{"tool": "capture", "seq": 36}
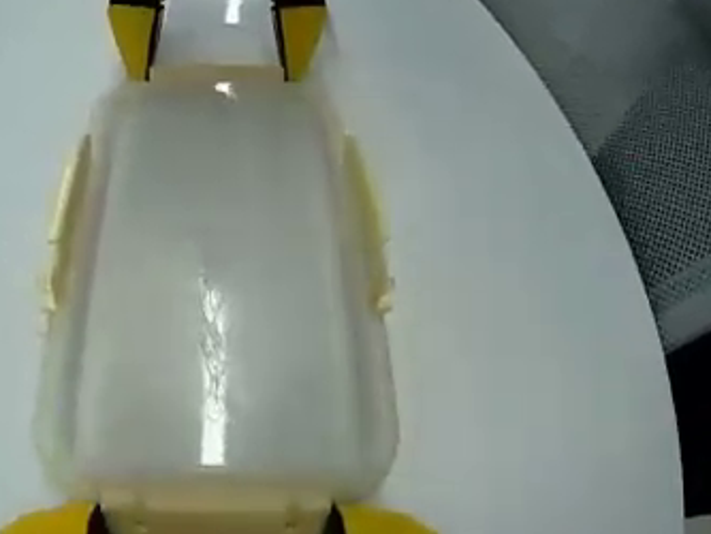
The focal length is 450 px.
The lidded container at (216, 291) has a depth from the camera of 5 in.
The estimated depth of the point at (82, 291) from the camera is 5 in.
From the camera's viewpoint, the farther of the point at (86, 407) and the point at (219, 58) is the point at (219, 58).
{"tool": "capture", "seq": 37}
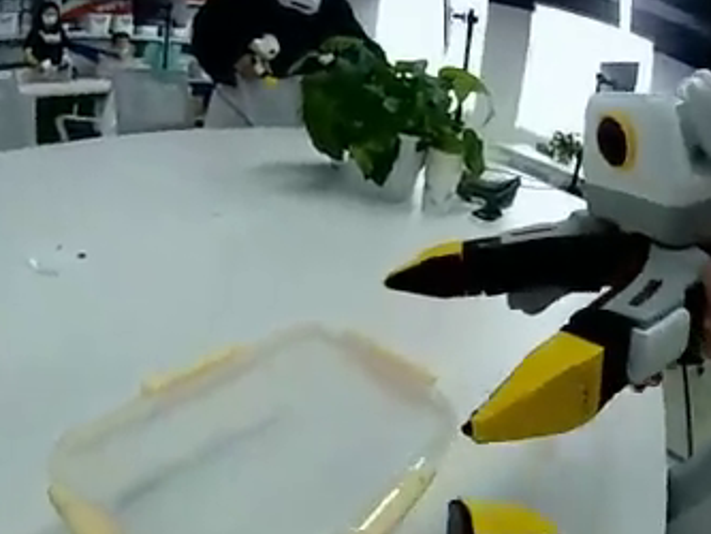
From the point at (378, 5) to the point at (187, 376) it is 259 in.
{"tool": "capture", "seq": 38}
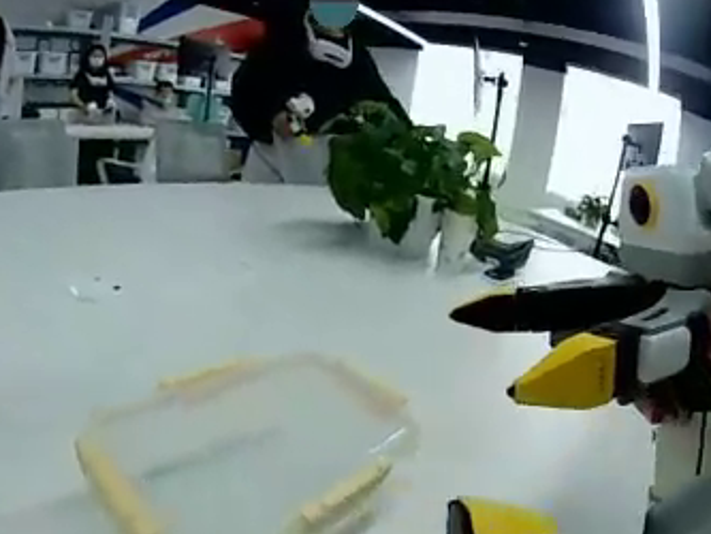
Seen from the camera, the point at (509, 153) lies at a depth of 223 in.
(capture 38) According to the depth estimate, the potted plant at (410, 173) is 32 in from the camera.
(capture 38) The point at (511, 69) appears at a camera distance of 215 in.
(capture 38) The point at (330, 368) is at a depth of 12 in.
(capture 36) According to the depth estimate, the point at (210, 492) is 4 in from the camera.
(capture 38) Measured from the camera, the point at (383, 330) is 22 in away.
